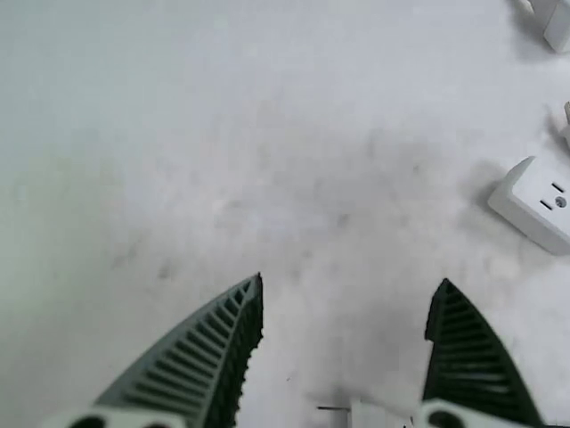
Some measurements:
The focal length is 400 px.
Work out whether the surface at 406,191 or the surface at 359,373 is the more distant one.
A. the surface at 359,373
B. the surface at 406,191
B.
Where along the depth axis is the surface at 137,101, counting from the camera?
A. 784 mm
B. 424 mm
C. 1451 mm
D. 229 mm
D.
Along the viewing direction, how far away is the surface at 449,168?
A. 953 mm
B. 209 mm
C. 446 mm
D. 2034 mm
B.
How far does the camera sit from the surface at 241,226?
A. 114 mm
B. 200 mm
B.
Tell me the distance from the viewpoint to the surface at 430,95.
A. 225 mm
B. 138 mm
A.
